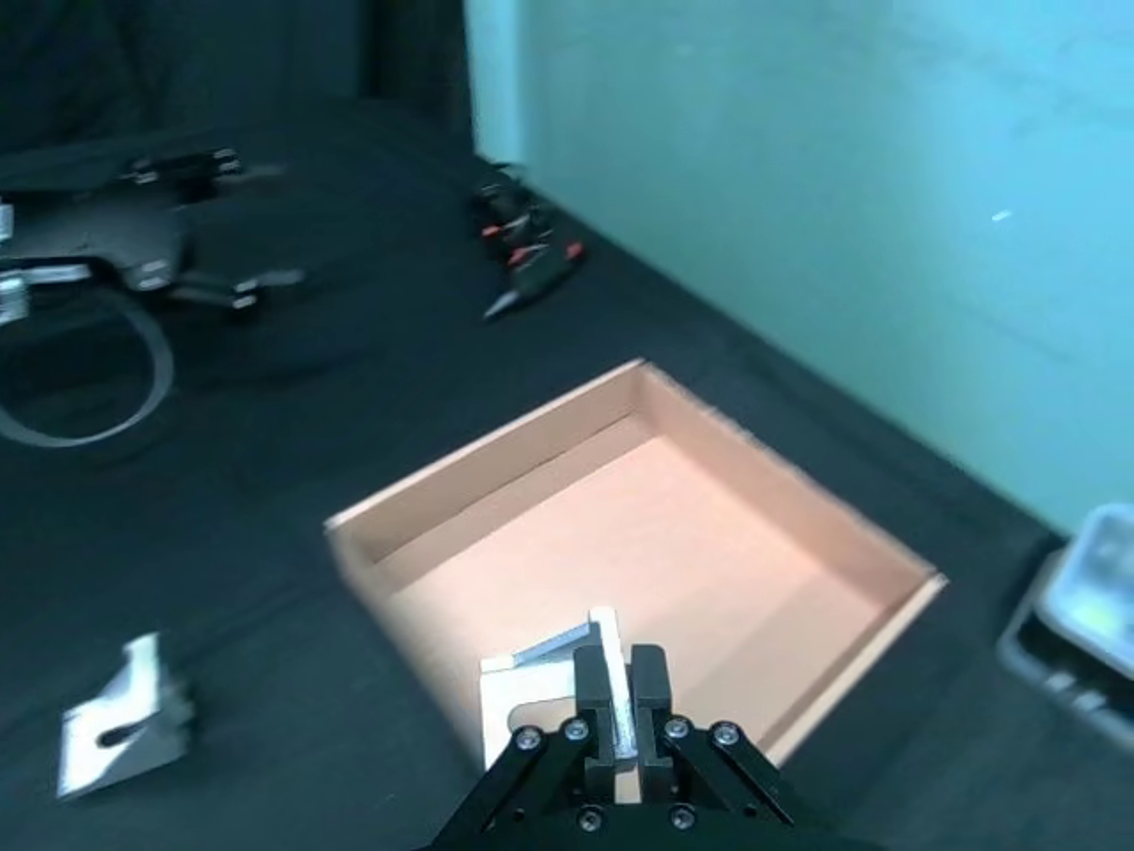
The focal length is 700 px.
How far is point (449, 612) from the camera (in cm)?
33.1
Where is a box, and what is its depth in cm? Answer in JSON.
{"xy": [624, 497], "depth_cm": 39.1}
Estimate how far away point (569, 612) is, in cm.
33.5
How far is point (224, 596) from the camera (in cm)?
33.0
